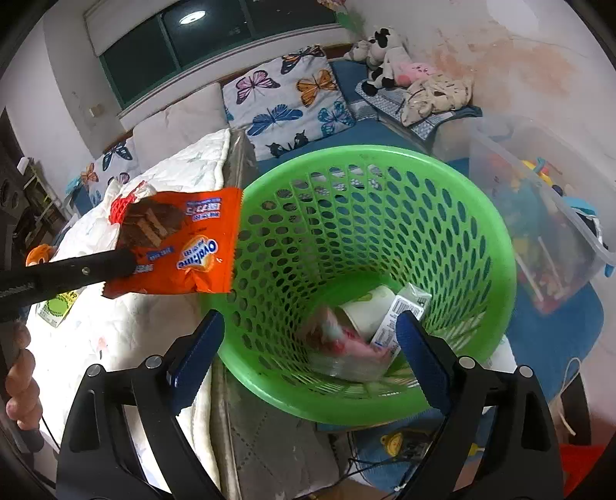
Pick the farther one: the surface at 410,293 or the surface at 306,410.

It's the surface at 410,293.

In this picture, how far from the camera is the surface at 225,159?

Estimated at 37.4 cm.

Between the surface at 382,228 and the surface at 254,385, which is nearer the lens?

The surface at 254,385, it seems.

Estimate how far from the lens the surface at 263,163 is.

The depth is 104.1 cm.

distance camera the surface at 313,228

The surface at 313,228 sits about 32.1 cm away.

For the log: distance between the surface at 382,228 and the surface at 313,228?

Just about 9.7 cm.

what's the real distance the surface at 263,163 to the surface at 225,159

It comes to 71.3 cm.

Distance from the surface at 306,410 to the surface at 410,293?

About 22.8 cm apart.

